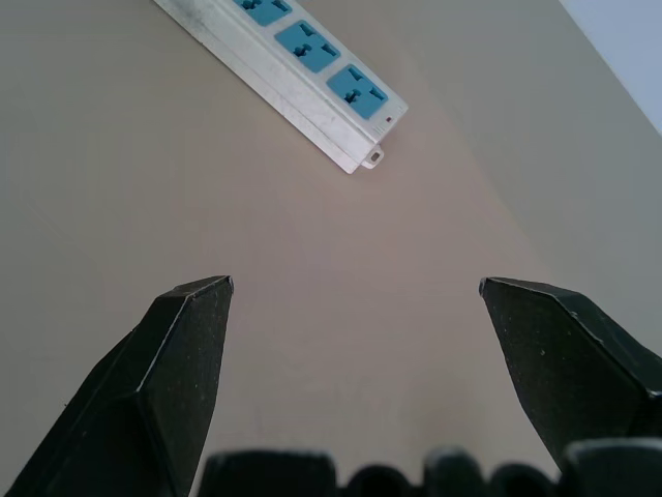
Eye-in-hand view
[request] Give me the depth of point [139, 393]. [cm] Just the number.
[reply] 5.8
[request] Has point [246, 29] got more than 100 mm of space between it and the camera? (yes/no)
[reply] Yes.
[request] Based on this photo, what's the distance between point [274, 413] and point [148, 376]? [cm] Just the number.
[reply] 15.4
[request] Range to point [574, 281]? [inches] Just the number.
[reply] 15.0
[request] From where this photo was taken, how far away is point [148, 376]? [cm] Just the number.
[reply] 6.0
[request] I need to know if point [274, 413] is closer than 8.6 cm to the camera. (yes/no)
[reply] No.
